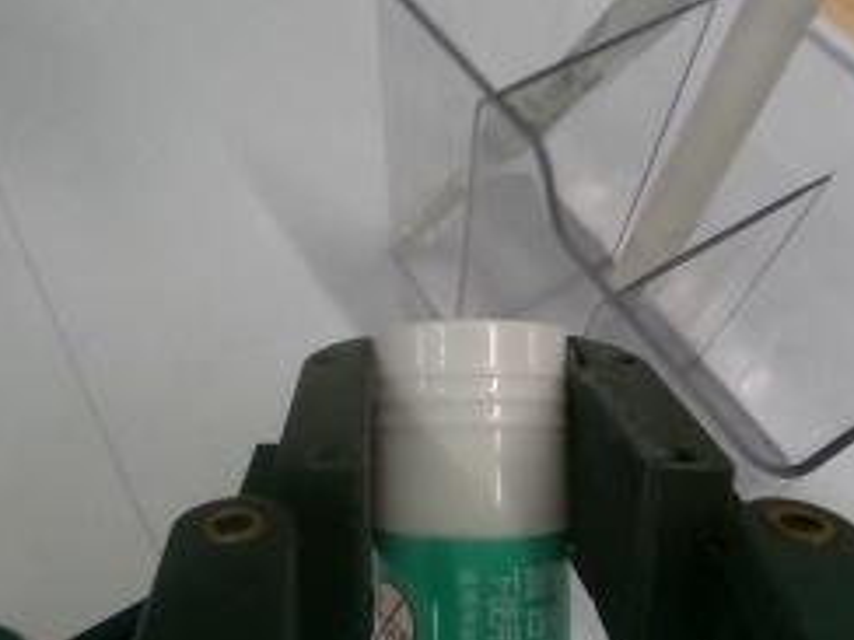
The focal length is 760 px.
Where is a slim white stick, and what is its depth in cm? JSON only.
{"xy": [782, 5], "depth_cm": 13.2}
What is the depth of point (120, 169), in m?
0.26
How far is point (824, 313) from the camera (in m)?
0.17
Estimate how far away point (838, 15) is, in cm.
31.9
